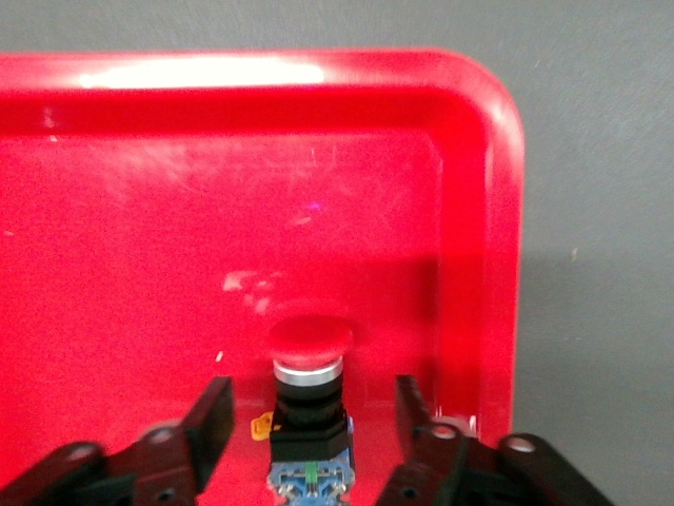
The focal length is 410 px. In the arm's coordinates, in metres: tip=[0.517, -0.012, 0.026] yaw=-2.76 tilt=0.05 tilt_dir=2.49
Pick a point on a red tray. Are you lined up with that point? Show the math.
Red tray: at (195, 199)
Spot straight below the gripper: (314, 410)
Gap right in the image ≈ -0.049 m
Gap up in the image ≈ 0.087 m
Image right, in the arm's axes = (cos(yaw), sin(yaw)) = (cos(-2.76), sin(-2.76)) = (-0.928, -0.372)
Image up, in the arm's axes = (-sin(yaw), cos(yaw)) = (0.372, -0.928)
Move = gap right × image right + gap up × image up = -0.049 × (-0.928, -0.372) + 0.087 × (0.372, -0.928) = (0.078, -0.063) m
Goal = tip + move = (0.517, -0.012) + (0.078, -0.063) = (0.595, -0.075) m
Distance to move = √(0.078² + (-0.063)²) = 0.100 m
Lined up (within 0.02 m)? 0.100 ≥ 0.02, so no
